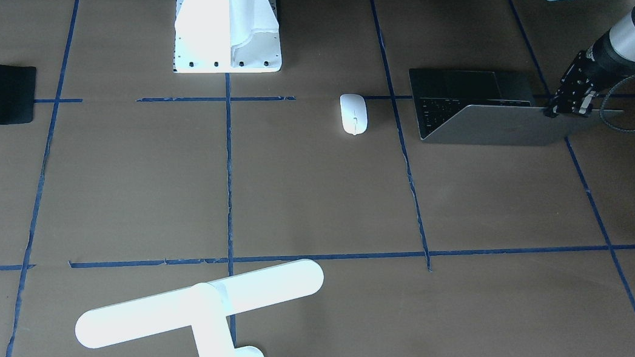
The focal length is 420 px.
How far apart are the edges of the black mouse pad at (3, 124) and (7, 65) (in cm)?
15.9
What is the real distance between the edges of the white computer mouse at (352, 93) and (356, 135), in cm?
10.9
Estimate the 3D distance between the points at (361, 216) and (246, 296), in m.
0.487
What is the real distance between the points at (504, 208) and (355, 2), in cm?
67.2
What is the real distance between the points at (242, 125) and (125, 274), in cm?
41.8
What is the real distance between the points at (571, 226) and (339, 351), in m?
0.583
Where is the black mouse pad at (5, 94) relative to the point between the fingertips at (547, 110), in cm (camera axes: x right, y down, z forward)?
-112.2, -8.4, 19.3
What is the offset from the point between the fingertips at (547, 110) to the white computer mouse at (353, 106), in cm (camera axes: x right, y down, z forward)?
-31.6, -5.6, 19.8
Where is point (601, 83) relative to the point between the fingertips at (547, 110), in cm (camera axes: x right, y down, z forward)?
-0.8, -1.1, -13.2
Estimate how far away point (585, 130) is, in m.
1.006
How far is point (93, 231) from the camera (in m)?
0.846
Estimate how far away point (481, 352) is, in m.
0.784
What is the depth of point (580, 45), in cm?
112.7
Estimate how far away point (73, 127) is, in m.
0.947
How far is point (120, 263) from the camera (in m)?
0.822
